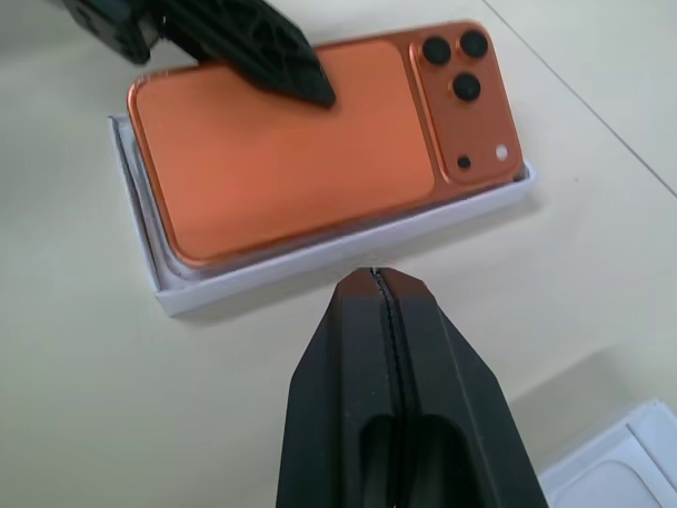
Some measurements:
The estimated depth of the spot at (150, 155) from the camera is 15.6 cm.
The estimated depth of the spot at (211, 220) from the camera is 15.9 cm.
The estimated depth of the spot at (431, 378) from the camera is 6.2 cm.
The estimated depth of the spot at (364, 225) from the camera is 18.3 cm.
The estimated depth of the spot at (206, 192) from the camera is 15.9 cm.
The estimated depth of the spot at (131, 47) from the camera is 15.5 cm.
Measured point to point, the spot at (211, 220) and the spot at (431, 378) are 11.8 cm apart.
